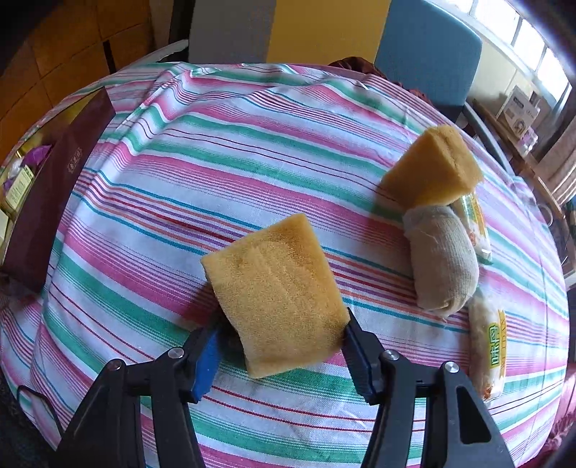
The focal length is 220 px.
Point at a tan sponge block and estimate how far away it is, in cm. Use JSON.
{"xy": [273, 282], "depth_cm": 9.7}
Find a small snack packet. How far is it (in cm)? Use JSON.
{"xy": [467, 207], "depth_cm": 16.1}
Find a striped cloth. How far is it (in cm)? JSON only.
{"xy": [205, 156], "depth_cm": 16.8}
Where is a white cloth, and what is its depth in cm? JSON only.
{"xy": [445, 264], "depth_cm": 11.2}
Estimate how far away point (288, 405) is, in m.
0.100
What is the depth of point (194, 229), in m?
0.140
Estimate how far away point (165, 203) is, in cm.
14.5
